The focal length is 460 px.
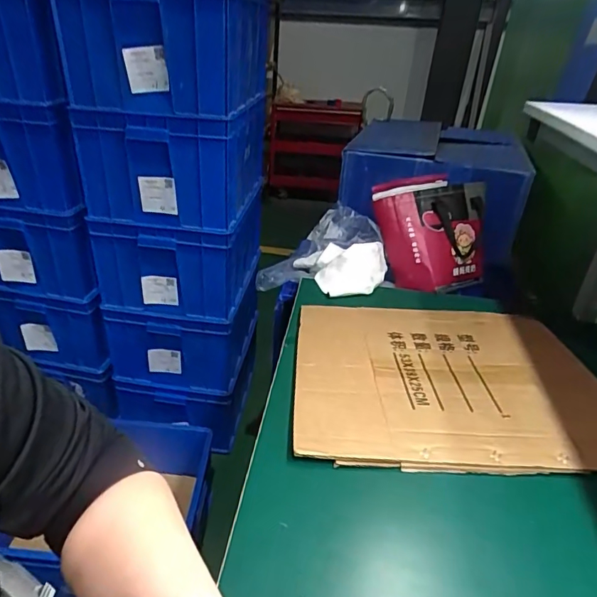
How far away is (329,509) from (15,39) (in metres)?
1.201

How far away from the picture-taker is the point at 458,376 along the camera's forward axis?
2.475 feet

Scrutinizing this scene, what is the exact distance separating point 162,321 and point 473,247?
0.876 m

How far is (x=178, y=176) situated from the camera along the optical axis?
1.131 meters

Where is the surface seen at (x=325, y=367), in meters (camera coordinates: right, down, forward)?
(0.042, 0.112, 0.746)

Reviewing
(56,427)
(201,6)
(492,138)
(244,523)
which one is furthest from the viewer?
(492,138)

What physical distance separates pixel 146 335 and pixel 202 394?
0.914 ft

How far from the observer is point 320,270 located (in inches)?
40.55

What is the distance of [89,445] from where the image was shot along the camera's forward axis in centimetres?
32.3

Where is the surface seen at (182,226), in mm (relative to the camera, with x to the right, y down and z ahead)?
(-308, -190, 1190)

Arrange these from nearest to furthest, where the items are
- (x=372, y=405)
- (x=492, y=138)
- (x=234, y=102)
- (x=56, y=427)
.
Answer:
1. (x=56, y=427)
2. (x=372, y=405)
3. (x=234, y=102)
4. (x=492, y=138)

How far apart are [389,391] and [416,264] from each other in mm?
401

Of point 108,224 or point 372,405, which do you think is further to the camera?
point 108,224

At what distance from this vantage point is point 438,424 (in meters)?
0.653

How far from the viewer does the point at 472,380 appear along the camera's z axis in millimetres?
750

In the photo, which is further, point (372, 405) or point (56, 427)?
point (372, 405)

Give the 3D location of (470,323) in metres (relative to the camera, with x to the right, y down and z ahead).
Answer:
(0.320, 0.046, 0.878)

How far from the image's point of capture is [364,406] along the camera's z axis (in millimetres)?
682

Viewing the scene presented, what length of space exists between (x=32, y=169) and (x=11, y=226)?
0.638 ft

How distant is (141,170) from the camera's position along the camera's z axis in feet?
3.737

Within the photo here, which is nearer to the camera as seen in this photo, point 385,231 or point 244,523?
point 244,523

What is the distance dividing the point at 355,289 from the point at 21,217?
3.162 ft

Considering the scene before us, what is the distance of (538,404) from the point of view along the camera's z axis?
0.705m
